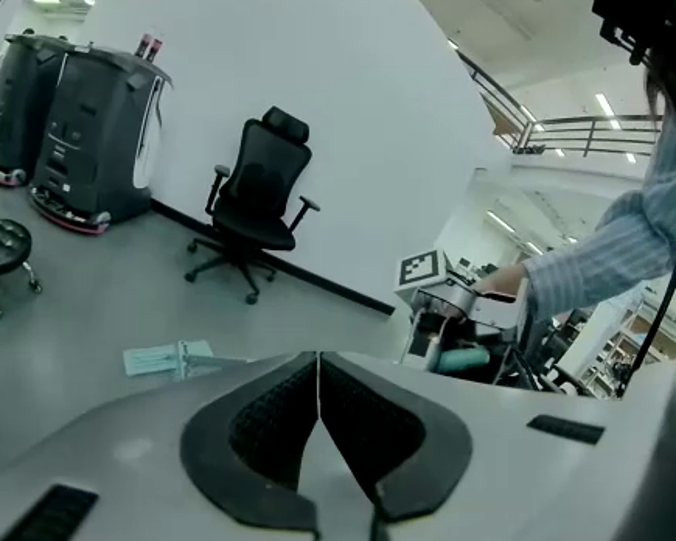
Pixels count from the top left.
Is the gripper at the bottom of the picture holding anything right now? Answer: No, there is nothing between its jaws.
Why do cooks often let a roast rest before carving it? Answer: Resting helps the meat hold on to its juices, so less runs out when it is cut.
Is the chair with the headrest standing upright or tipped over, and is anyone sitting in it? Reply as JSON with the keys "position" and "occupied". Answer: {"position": "upright", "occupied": false}
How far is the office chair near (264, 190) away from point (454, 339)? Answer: Around 1.6 metres.
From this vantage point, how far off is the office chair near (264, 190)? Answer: Around 1.6 metres.
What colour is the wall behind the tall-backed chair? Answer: White
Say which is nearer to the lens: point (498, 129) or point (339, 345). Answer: Point (339, 345).
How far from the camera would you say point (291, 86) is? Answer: Around 1.4 metres.
